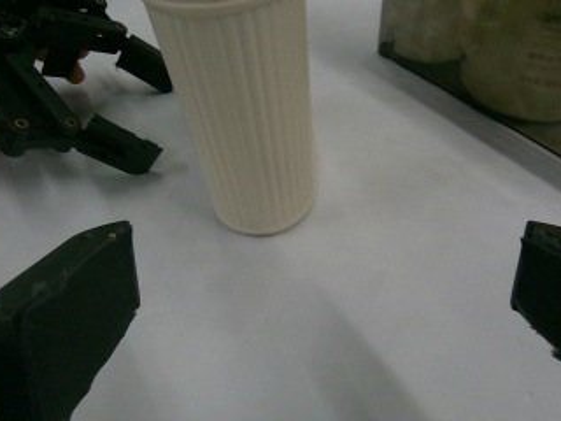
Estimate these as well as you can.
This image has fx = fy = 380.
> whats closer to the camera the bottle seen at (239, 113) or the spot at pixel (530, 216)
The bottle seen at (239, 113).
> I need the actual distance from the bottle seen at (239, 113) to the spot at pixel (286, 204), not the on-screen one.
6 cm.
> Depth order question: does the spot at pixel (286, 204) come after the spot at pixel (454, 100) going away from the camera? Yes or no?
No.
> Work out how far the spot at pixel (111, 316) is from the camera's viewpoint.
7 cm.
